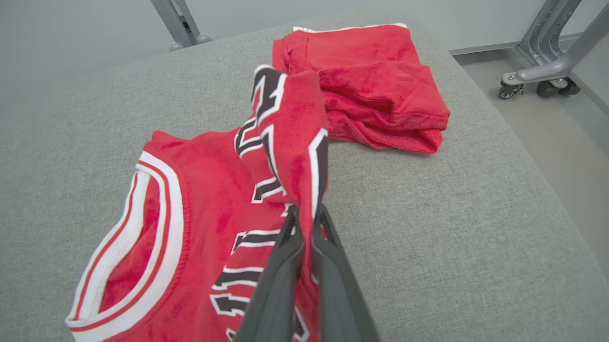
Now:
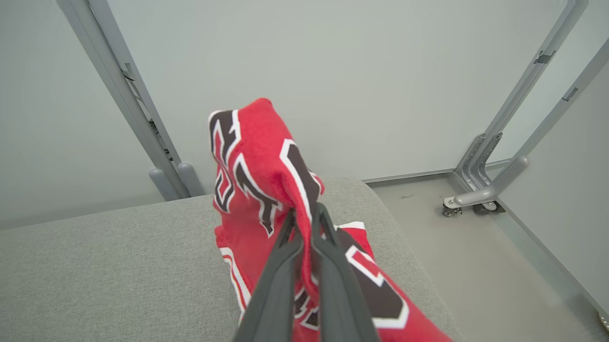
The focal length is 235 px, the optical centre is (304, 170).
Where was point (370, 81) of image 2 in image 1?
out of view
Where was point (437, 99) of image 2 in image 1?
out of view
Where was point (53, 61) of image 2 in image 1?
out of view
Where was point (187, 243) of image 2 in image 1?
[213, 72]
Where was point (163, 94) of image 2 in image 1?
out of view
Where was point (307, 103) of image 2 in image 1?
out of view
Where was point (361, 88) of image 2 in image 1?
out of view
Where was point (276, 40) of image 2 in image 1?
out of view
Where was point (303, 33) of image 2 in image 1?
out of view
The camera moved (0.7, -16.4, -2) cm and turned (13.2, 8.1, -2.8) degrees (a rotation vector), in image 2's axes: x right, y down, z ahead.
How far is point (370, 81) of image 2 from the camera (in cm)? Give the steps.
In image 1: out of view, so can't triangulate
Depth ≈ 56.3 cm
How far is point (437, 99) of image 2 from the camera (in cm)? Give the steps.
In image 1: out of view, so can't triangulate
Depth ≈ 63.3 cm
